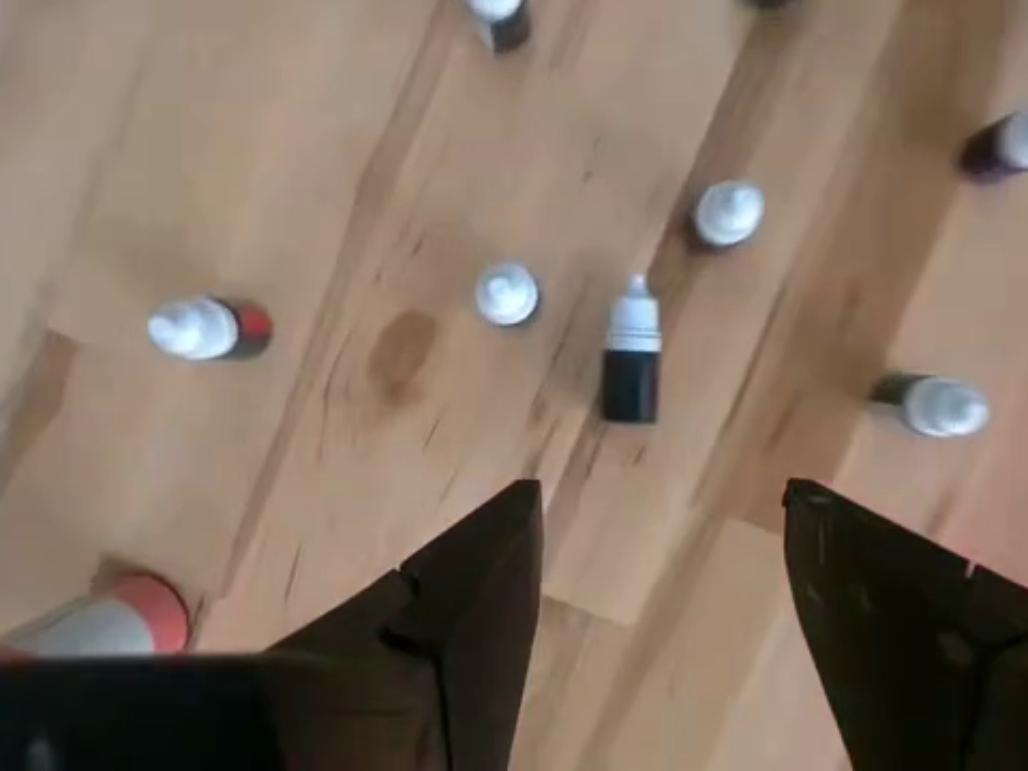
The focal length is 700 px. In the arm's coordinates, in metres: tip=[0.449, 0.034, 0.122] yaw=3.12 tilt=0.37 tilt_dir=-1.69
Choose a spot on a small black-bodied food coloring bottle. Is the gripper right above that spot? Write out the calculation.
Small black-bodied food coloring bottle: at (632, 358)
Spot straight below the gripper: (623, 443)
Gap right in the picture ≈ 0.002 m
Gap up in the picture ≈ 0.027 m
Picture right, in the arm's axes = (cos(yaw), sin(yaw)) = (cos(3.12), sin(3.12)) = (-1.000, 0.022)
Picture up, in the arm's axes = (-sin(yaw), cos(yaw)) = (-0.022, -1.000)
Move = gap right * picture right + gap up * picture up = 0.002 * (-1.000, 0.022) + 0.027 * (-0.022, -1.000) = (-0.003, -0.027) m
Goal = tip + move = (0.449, 0.034) + (-0.003, -0.027) = (0.446, 0.007) m
Distance to move = sqrt((-0.003)^2 + (-0.027)^2) = 0.027 m
Lined up (within 0.02 m)? 0.027 >= 0.02, so no
